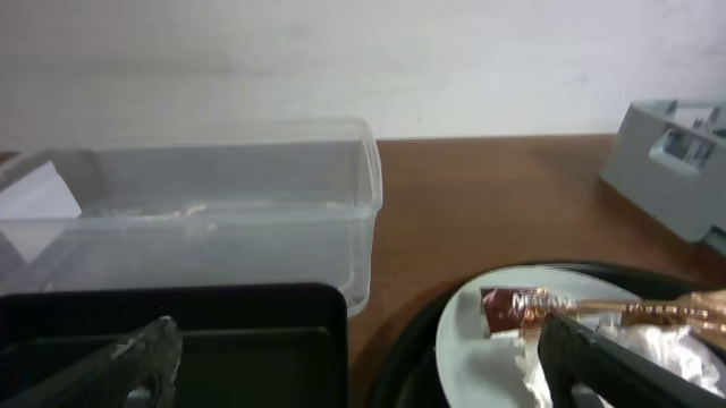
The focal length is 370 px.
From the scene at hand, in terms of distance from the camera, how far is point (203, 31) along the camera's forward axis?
0.516 m

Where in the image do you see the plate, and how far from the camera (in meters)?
(471, 351), 0.261 meters

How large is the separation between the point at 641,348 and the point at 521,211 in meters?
0.218

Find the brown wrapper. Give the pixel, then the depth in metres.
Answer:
[516,312], 0.260 metres

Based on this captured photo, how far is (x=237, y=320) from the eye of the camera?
28.5 cm

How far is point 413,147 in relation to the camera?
0.588 meters

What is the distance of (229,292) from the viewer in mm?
274

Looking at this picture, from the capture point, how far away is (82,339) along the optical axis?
28.0 cm

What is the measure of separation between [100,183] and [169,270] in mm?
201

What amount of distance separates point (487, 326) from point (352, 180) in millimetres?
234

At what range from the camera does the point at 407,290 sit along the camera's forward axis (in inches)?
12.95

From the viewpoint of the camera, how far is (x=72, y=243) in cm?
26.9

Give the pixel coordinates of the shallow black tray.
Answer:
[204, 329]

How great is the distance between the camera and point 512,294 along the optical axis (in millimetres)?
268

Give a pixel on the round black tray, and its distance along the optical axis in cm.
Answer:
(403, 351), 25.4 cm

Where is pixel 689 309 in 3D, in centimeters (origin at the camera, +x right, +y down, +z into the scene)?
(21.3, 6.9, 23.9)

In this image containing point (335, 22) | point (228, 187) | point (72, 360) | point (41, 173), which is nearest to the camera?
point (72, 360)

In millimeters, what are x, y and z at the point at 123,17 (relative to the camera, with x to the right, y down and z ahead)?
(-328, -256, 497)

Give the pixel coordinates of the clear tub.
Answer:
[227,215]

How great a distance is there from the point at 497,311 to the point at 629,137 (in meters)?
0.343

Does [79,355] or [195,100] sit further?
[195,100]

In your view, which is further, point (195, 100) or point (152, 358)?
point (195, 100)
